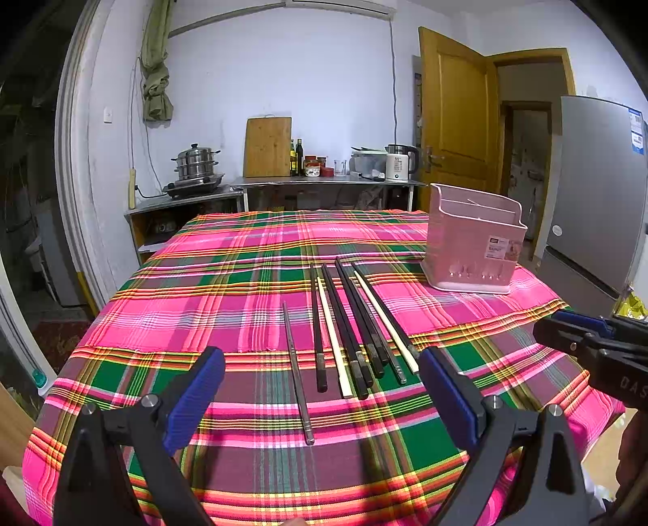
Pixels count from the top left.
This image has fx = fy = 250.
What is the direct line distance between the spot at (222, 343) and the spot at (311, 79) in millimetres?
1846
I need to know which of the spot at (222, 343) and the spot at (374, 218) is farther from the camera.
spot at (374, 218)
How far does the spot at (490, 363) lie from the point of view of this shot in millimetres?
198
